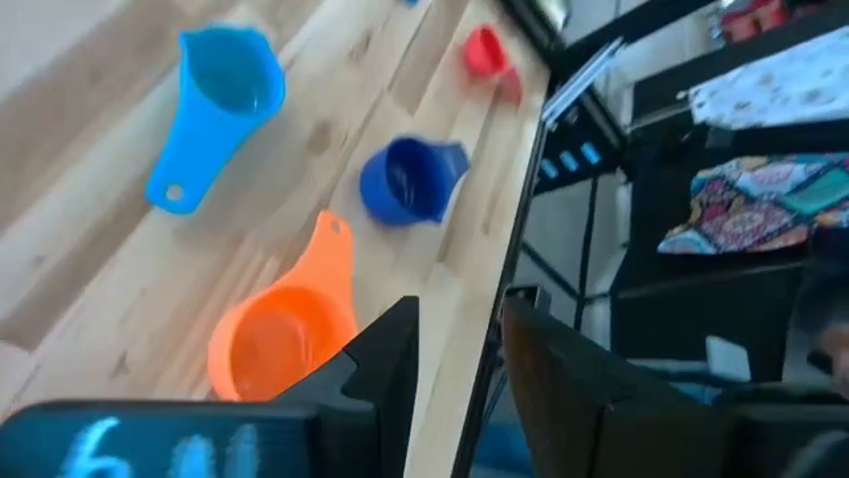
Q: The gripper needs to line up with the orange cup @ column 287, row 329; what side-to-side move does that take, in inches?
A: left: 4
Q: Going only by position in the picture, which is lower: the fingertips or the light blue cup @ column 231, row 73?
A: the fingertips
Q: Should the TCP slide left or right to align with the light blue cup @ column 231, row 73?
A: left
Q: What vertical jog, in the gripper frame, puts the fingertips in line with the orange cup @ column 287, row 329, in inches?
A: down: 4
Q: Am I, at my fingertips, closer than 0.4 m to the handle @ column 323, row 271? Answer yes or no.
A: yes
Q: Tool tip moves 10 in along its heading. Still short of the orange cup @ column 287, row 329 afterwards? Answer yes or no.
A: no
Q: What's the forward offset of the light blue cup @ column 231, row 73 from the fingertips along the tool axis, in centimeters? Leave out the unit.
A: 22
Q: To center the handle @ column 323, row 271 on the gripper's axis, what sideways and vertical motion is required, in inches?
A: left: 3, down: 2
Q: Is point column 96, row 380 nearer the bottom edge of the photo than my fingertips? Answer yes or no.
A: yes
